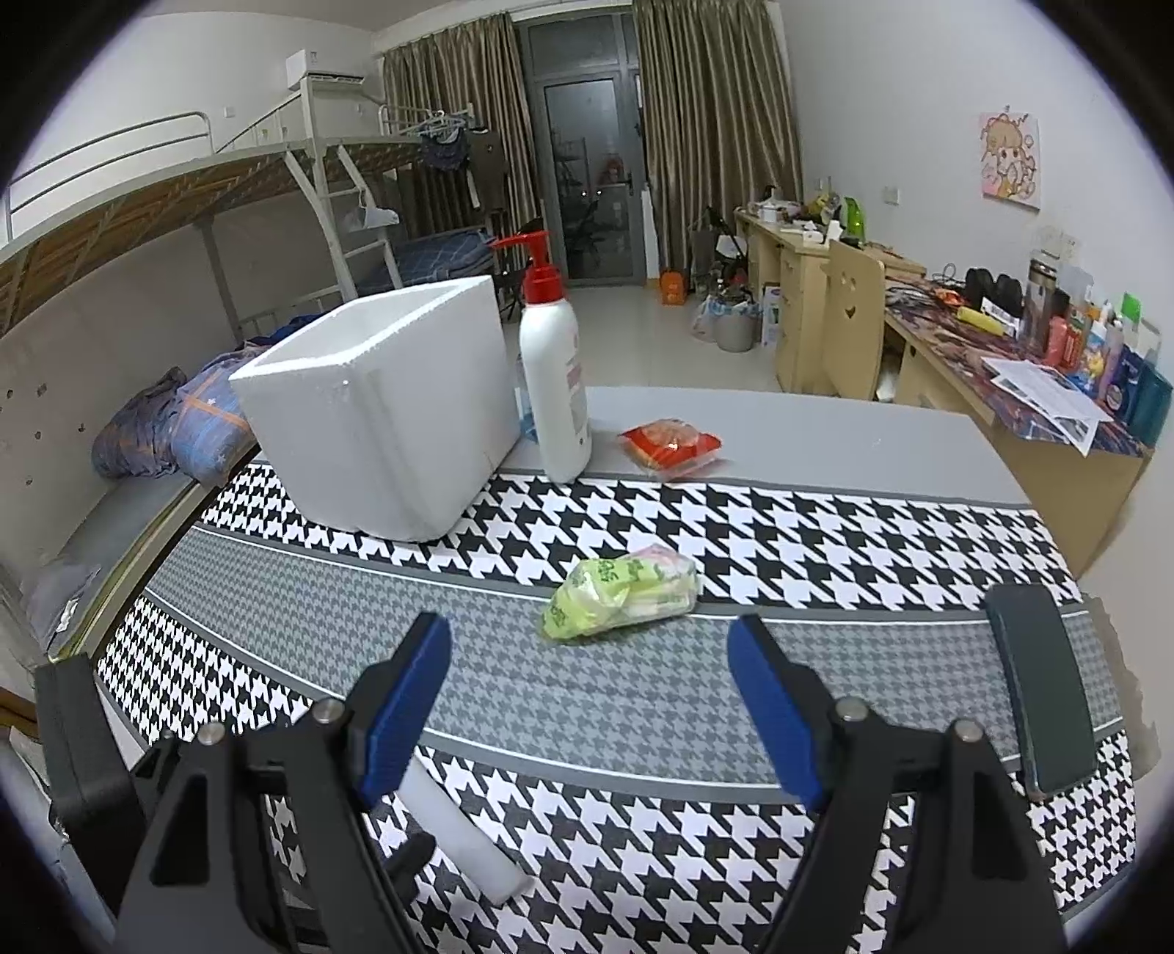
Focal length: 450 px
Suppose a cable pulls the white foam roll at pixel (459, 841) and the red packet at pixel (672, 448) toward the lens at the same speed. Does the red packet at pixel (672, 448) arrive first? no
Suppose the white foam roll at pixel (459, 841) were placed in the white pump bottle at pixel (555, 390)'s spot. Would it appear smaller in the camera image than it does now? yes
Would a rightward swipe starting at the red packet at pixel (672, 448), as seen by the camera, head toward the white foam roll at pixel (459, 841)? no
